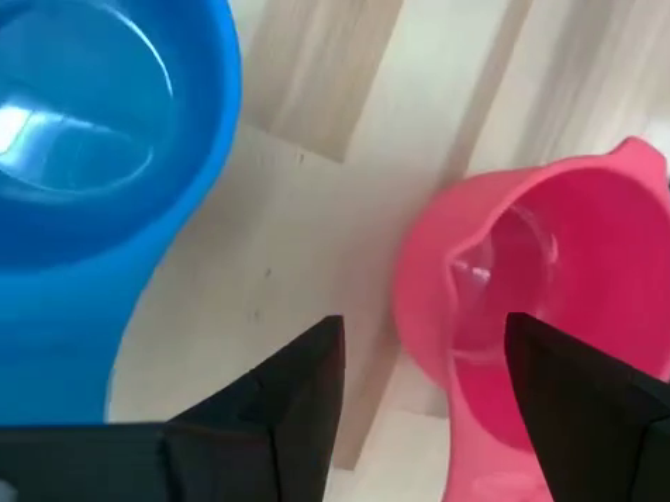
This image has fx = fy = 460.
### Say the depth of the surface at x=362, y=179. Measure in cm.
14.7

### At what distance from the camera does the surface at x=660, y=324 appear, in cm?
12.5

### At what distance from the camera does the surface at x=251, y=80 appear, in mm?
135

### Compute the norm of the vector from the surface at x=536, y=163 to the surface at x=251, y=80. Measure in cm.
10.4

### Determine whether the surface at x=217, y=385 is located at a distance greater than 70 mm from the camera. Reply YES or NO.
YES

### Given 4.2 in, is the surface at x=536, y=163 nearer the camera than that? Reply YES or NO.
NO

